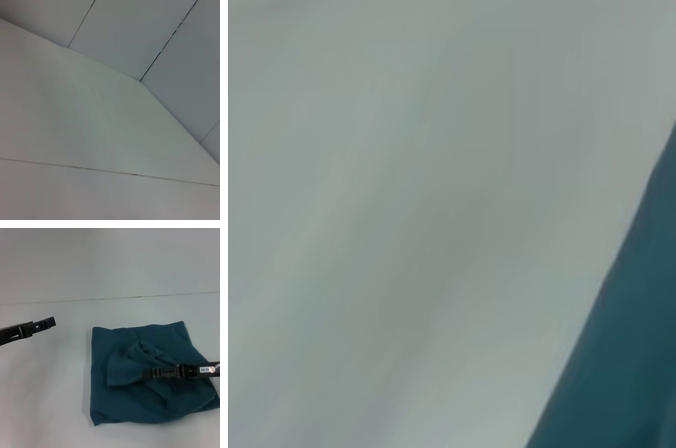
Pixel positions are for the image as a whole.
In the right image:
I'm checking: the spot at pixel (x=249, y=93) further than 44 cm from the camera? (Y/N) Y
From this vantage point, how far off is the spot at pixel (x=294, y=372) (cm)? Approximately 45.7 cm.
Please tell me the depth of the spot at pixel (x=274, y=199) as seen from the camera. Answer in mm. Somewhere near 542 mm.
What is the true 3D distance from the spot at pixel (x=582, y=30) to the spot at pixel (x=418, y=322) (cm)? Looks like 11.4 cm.
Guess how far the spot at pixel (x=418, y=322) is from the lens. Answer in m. Maybe 0.424 m.
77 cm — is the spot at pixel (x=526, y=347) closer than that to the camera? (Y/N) Y
